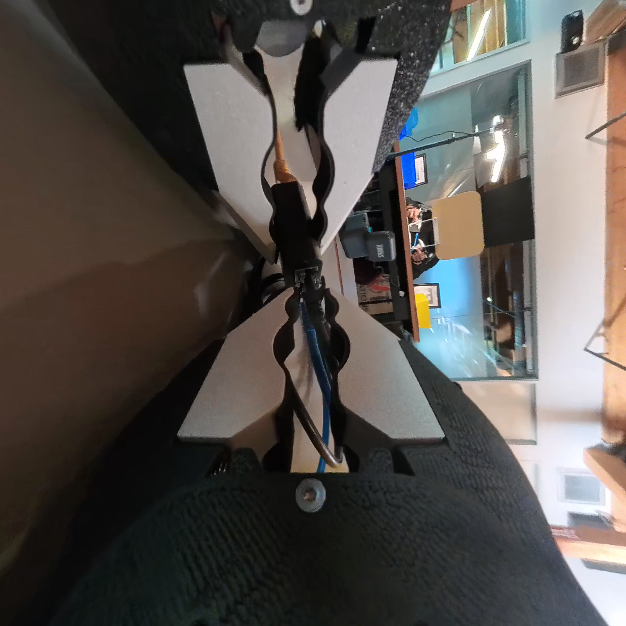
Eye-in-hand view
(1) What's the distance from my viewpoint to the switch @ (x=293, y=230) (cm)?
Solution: 14.0 cm
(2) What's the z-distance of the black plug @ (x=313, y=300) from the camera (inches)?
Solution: 5.6 in
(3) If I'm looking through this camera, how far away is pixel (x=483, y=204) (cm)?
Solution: 138.1 cm
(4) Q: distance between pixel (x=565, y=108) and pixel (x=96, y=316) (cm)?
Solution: 450.1 cm
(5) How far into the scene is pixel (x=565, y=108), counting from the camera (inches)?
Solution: 111.5 in
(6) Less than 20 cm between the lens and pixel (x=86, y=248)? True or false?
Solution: true
